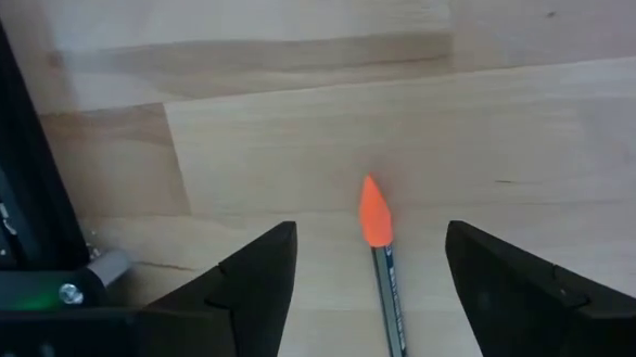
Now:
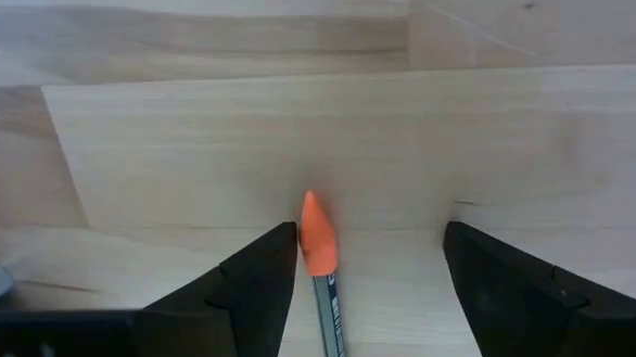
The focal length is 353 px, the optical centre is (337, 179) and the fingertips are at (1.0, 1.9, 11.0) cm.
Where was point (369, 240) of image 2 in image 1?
[421, 216]
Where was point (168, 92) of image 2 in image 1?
[260, 102]
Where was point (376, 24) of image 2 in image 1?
[425, 37]
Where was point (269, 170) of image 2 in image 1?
[339, 161]
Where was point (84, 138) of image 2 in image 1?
[193, 142]
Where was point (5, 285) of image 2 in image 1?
[123, 267]
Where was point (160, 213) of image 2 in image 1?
[249, 200]
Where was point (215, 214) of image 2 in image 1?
[295, 199]
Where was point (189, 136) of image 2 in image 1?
[275, 136]
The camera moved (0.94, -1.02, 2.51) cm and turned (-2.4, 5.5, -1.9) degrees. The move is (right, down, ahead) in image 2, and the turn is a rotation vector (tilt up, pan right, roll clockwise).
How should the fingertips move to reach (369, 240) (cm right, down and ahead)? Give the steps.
Match in image 1: (421, 216)
Lens distortion: small
With the camera's turn undone = (421, 216) rotated by (2.4, -5.5, 1.9) degrees = (385, 203)
Disparity in y = 203 - 240 = -37 px
Pixels from centre = 203 - 179 = 24 px
Depth = (focal length * move down - pixels from centre * move ahead) / disparity = (353 * (-1.02) - 24 * 2.51) / (-37) = (-360.06 - 60.24) / (-37) = -420.3 / (-37) = 11.4 cm
Right of the camera = (x - centre x) * depth / focal length = (369 - 337) * 11.4 / 353 = 1.0 cm
Down from the camera = (y - centre y) * depth / focal length = (240 - 179) * 11.4 / 353 = 2.0 cm
Offset = (right, down, depth) - fingertips = (1.0, 2.0, 11.4) - (1.0, 1.9, 11.0) = (0.0, 0.1, 0.4) cm
Is that point where the fingertips would close? yes
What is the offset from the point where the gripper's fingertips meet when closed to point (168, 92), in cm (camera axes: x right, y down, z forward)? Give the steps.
Match in image 1: (260, 102)
Lens distortion: small
With the camera's turn undone = (260, 102) rotated by (2.4, -5.5, 1.9) degrees = (226, 81)
Disparity in x = 226 - 168 = 58 px
Pixels from centre = 226 - 337 = -111 px
Depth = (focal length * move right - pixels from centre * move ahead) / disparity = (353 * 0.94 - (-111) * 2.51) / 58 = (331.82 - (-278.61)) / 58 = 610.43 / 58 = 10.5 cm
Right of the camera = (x - centre x) * depth / focal length = (168 - 337) * 10.5 / 353 = -5.0 cm
Down from the camera = (y - centre y) * depth / focal length = (92 - 179) * 10.5 / 353 = -2.6 cm
Offset = (right, down, depth) - fingertips = (-5.0, -2.6, 10.5) - (1.0, 1.9, 11.0) = (-6.0, -4.5, -0.5) cm
Is that point where the fingertips would close? no
